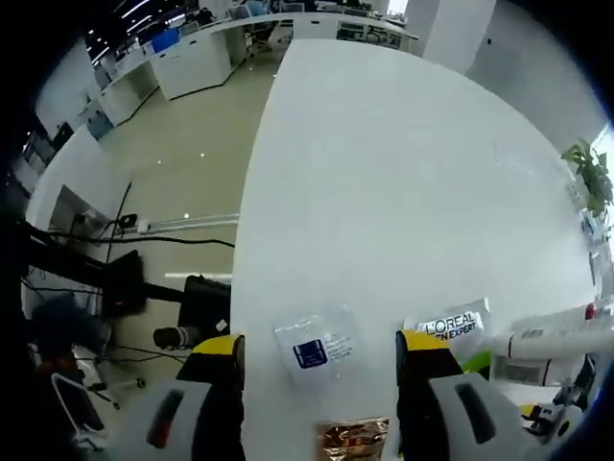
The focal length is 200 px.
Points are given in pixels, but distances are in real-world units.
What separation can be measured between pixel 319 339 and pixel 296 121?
9.67 inches

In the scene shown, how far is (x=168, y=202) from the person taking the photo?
101.0cm

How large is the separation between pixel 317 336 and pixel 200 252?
97.4 cm

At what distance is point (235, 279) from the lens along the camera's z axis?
0.520 feet

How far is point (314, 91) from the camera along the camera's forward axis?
0.848 feet

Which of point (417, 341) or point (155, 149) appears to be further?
point (155, 149)

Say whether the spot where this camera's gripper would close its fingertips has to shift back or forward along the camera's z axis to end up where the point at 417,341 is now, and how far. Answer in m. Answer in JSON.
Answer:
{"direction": "back", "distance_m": 0.039}

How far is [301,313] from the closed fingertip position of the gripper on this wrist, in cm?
2.9

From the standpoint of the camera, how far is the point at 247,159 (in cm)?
111.7

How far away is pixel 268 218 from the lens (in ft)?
0.577

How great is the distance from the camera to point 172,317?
0.767 meters

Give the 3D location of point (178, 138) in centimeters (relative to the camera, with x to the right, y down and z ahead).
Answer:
(-112.1, -84.7, 120.4)

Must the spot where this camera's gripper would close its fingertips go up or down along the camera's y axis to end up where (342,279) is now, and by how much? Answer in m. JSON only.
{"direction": "up", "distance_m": 0.021}

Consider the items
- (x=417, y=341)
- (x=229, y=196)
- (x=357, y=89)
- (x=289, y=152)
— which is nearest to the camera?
(x=417, y=341)

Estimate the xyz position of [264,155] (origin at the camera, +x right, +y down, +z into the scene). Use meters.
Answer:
(-0.057, -0.096, 0.203)

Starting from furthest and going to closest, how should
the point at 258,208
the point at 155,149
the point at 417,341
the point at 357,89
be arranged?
the point at 155,149 → the point at 357,89 → the point at 258,208 → the point at 417,341

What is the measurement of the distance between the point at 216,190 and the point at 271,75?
5.074 ft

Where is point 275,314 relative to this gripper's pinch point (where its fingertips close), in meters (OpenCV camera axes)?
(-0.029, 0.006, 0.026)

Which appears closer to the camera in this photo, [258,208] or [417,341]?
[417,341]

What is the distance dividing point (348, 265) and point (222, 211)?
1.007 meters

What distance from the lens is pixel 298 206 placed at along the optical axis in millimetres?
181

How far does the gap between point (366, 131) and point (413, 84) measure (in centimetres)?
27.2

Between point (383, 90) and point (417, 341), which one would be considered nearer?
point (417, 341)

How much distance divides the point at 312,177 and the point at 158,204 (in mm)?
1317

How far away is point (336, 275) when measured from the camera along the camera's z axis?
0.162 m

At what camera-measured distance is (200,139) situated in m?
1.188

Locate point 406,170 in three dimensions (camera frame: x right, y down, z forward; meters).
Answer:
(0.103, -0.083, 0.205)
